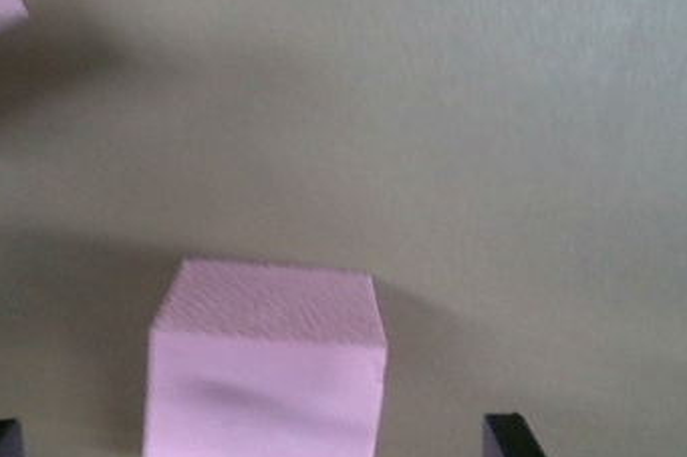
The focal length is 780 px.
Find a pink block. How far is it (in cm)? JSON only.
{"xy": [268, 355], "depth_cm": 19.6}
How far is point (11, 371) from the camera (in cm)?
25.5
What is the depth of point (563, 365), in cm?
25.4
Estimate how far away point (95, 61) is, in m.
0.240
